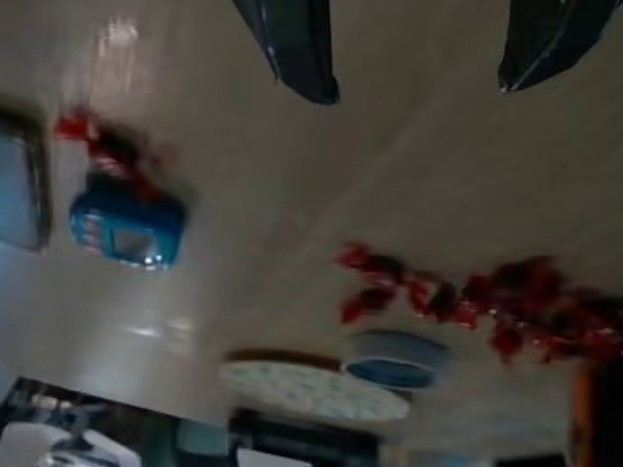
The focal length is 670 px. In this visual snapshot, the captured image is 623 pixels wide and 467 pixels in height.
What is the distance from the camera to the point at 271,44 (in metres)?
0.08

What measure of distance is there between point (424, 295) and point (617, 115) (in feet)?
0.62

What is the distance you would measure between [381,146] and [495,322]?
19.8 centimetres

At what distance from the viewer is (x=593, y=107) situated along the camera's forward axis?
22.5cm

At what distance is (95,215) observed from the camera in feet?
1.17

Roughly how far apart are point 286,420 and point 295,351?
29.4 cm

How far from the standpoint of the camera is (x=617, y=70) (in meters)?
0.21

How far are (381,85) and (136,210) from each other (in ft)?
0.56

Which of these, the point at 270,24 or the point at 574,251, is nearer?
the point at 270,24

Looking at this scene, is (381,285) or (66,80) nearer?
(66,80)

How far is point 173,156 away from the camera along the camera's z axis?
0.32 m

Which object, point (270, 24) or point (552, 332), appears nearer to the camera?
point (270, 24)

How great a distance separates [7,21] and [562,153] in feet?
0.70

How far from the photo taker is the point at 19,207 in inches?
15.48

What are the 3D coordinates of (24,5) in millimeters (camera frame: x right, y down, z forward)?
(-101, -81, 244)

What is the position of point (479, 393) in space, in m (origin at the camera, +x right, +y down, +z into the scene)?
(0.144, 0.136, 0.586)

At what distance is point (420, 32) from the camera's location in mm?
211

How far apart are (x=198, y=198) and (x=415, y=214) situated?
11.2 cm

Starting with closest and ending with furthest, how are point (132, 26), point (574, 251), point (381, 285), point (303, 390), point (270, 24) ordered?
1. point (270, 24)
2. point (132, 26)
3. point (574, 251)
4. point (381, 285)
5. point (303, 390)

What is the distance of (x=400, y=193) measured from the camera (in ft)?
1.01

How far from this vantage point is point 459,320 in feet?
1.35

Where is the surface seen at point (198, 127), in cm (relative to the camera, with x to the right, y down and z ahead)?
(-4.8, -4.5, 29.3)

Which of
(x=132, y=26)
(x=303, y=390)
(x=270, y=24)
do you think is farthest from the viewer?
(x=303, y=390)
